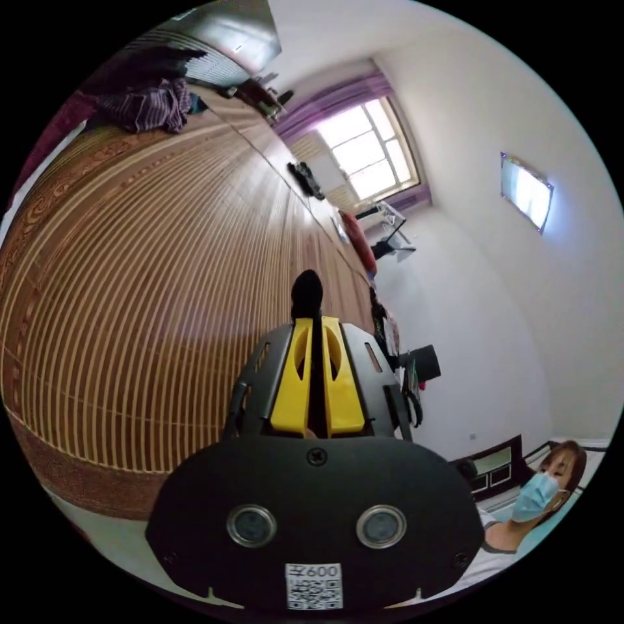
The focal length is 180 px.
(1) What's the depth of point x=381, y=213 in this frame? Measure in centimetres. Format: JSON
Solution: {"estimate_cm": 572.0}
